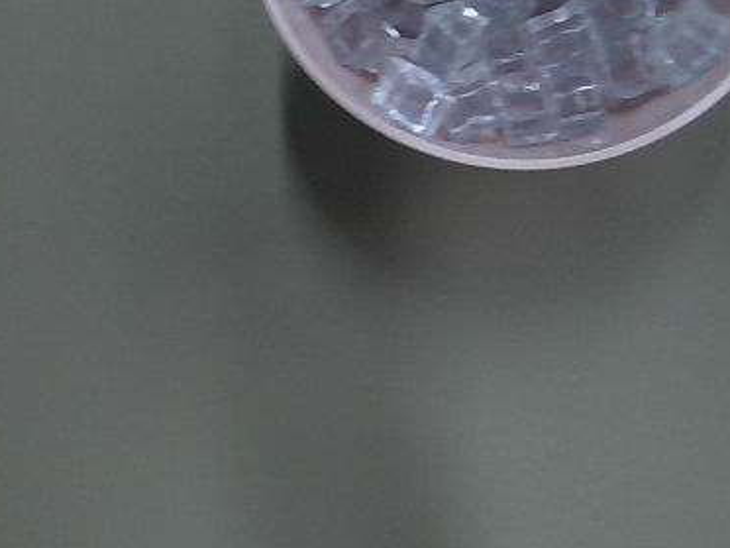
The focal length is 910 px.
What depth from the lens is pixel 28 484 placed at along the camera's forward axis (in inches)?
16.86

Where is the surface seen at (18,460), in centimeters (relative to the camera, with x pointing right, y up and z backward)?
(-16.1, -8.6, -42.9)

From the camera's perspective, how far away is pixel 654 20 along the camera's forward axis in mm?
341

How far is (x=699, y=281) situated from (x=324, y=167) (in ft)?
0.567

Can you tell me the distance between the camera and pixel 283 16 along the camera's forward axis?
322 millimetres

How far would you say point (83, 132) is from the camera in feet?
1.394

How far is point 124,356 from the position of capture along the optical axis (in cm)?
42.3

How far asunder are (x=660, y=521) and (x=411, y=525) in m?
0.107

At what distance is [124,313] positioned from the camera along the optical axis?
42.3cm

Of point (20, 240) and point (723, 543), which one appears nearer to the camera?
point (723, 543)

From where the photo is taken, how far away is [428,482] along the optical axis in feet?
1.345

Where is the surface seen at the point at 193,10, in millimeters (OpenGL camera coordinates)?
(-81, 124, -419)

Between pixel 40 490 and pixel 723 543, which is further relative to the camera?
pixel 40 490

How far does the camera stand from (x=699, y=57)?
0.330m

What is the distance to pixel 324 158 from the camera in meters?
0.413

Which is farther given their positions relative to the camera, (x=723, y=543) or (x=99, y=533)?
(x=99, y=533)

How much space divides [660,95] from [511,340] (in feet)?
0.414

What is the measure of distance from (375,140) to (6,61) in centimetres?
18.3

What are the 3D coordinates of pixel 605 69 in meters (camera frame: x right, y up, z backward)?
(0.093, 0.079, -0.348)

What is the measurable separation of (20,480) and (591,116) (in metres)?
0.304
